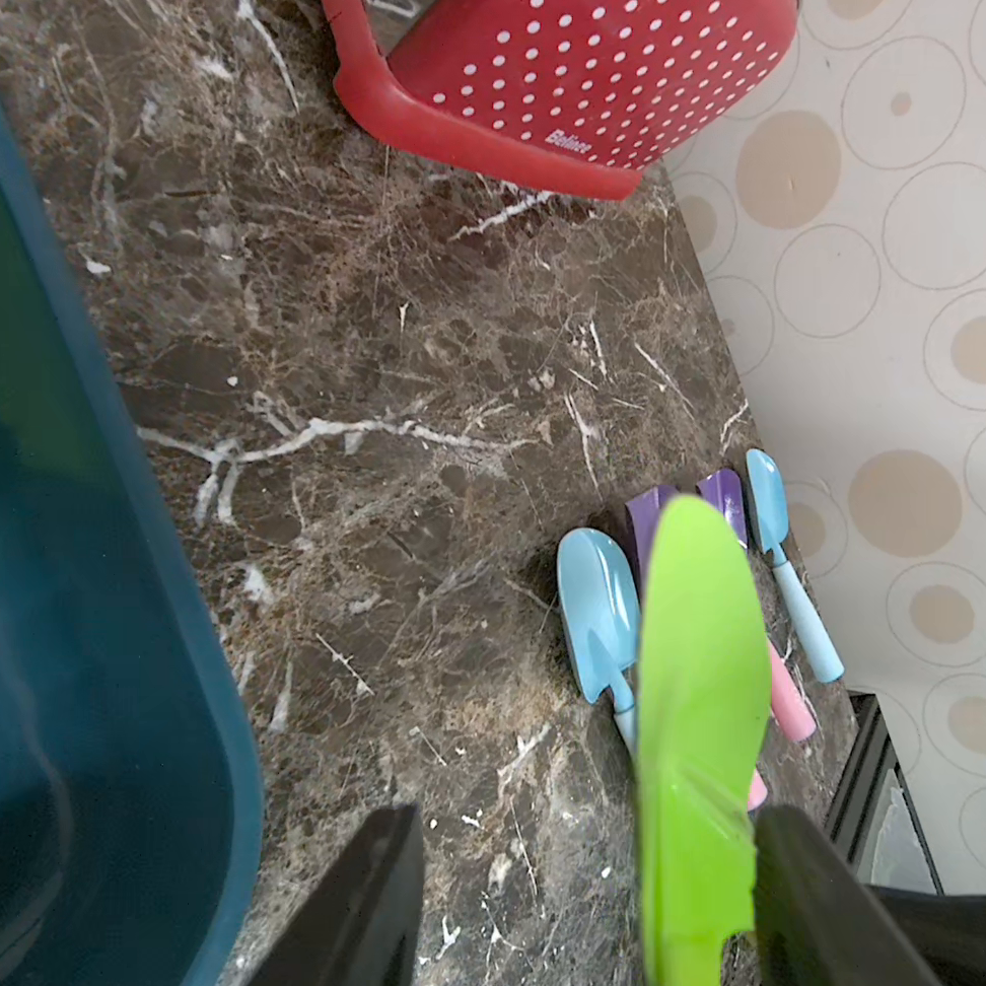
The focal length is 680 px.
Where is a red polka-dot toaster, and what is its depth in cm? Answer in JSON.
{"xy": [617, 14], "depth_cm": 33.5}
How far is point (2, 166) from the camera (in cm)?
16.7
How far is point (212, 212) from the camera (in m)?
0.288
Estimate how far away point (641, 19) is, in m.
0.346
